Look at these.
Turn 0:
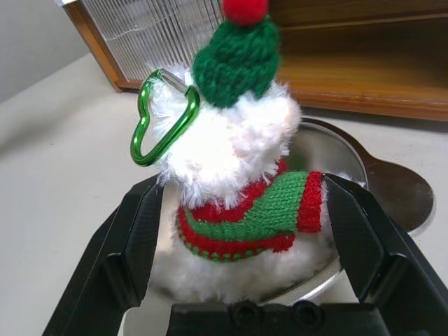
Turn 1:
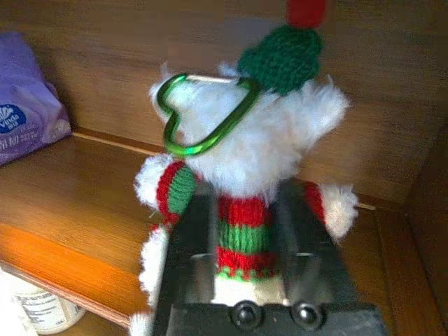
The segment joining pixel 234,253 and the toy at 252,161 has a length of 34 mm.
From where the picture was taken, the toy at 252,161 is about 97 mm away.
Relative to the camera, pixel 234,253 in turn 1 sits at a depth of 98 mm.
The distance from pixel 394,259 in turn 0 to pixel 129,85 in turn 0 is 403 mm.
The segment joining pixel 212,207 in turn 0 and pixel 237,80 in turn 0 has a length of 53 mm.
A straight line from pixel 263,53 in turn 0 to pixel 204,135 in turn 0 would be 35 mm long.
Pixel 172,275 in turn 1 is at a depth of 68 mm.
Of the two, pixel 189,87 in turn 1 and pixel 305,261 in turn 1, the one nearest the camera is pixel 305,261 in turn 1.
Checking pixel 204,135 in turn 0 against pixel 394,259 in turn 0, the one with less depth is pixel 394,259 in turn 0.
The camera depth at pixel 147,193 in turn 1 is 116 mm.
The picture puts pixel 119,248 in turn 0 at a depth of 69 mm.
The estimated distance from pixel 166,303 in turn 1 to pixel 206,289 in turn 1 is 18 mm.
